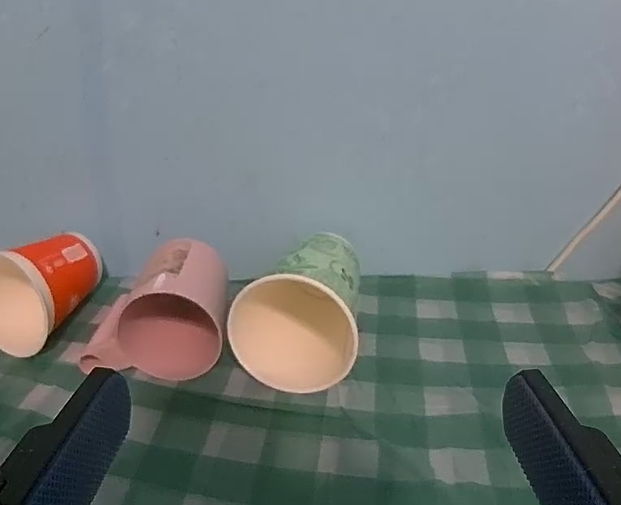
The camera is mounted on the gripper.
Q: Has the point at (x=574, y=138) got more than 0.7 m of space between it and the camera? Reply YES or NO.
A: NO
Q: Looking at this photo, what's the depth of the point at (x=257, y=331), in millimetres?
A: The camera is 349 mm from the point at (x=257, y=331).
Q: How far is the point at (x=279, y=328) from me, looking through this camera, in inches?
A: Its depth is about 14.5 in.
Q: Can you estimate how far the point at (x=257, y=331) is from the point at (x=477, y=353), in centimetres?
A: 16.9 cm
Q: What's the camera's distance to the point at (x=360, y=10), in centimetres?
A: The depth is 36.6 cm.
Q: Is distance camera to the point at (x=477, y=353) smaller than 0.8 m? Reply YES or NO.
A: YES
